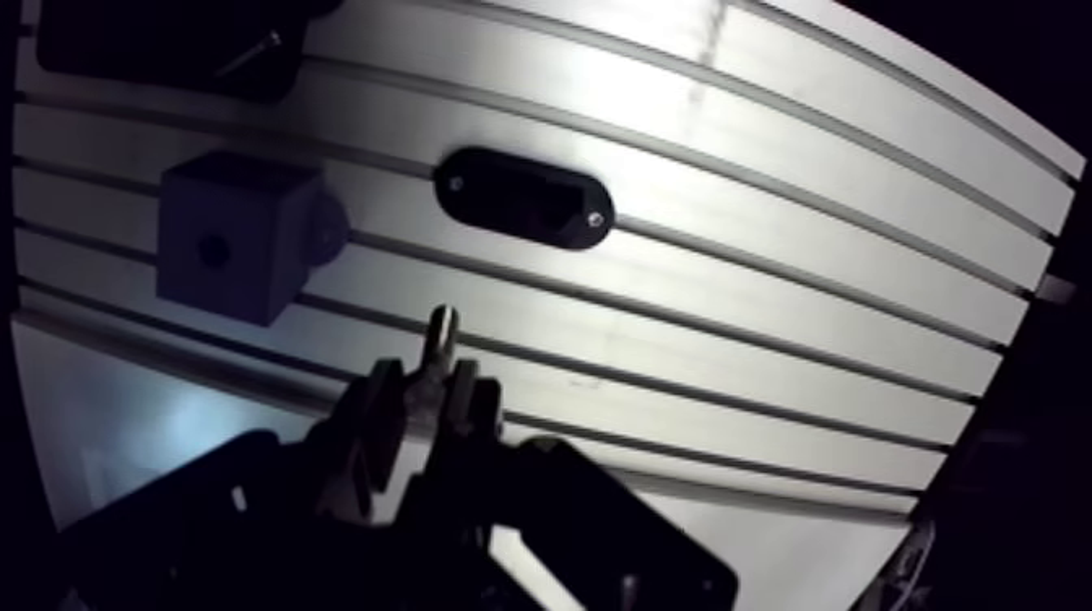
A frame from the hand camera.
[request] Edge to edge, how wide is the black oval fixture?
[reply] I'd estimate 4.2 cm.
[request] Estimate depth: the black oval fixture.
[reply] I'd say 34.4 cm.
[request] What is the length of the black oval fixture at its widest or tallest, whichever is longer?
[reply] It measures roughly 10.6 cm.
